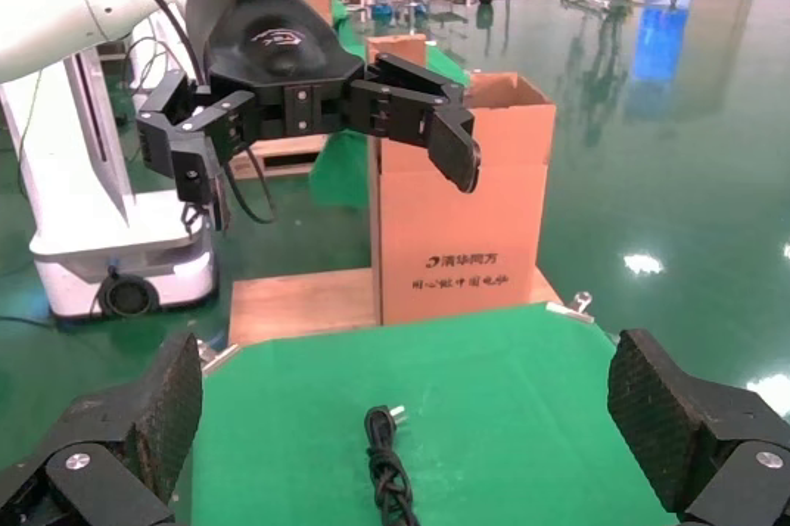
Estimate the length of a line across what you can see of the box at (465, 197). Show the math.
True span ≈ 44.6 cm
Edge pixels: (372, 201), (543, 194)
Span in pixels = √((543 − 372)² + (201 − 194)²) = 171 px
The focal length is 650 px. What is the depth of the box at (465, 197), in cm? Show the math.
Depth = focal length × true span ÷ span in pixels = 650 × 44.6 ÷ 171 = 169.5 cm
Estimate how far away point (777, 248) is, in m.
2.41
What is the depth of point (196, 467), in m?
0.78
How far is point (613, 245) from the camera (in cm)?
247.3
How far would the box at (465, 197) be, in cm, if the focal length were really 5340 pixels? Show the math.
Depth = focal length × true span ÷ span in pixels = 5340 × 44.6 ÷ 171 = 1392.8 cm
